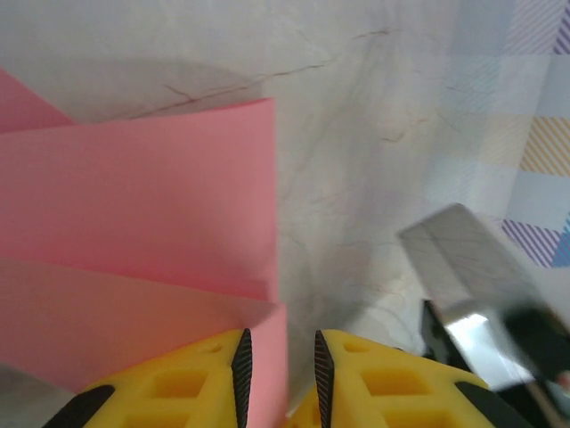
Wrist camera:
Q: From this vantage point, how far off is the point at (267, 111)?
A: 10.3 centimetres
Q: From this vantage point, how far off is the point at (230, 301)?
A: 11.1 centimetres
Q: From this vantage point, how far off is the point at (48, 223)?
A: 6.7 centimetres
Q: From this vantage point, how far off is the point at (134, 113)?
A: 7.4 centimetres
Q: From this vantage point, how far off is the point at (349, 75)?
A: 12.9 centimetres
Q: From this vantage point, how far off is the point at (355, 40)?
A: 12.6 centimetres
